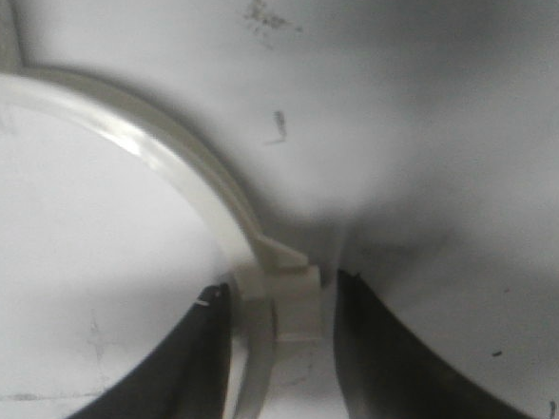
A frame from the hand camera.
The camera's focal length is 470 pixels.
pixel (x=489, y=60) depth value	11 cm
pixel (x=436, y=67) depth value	11 cm
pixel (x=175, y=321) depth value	13 cm
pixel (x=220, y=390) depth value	9 cm
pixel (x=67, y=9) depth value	11 cm
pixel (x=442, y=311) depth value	13 cm
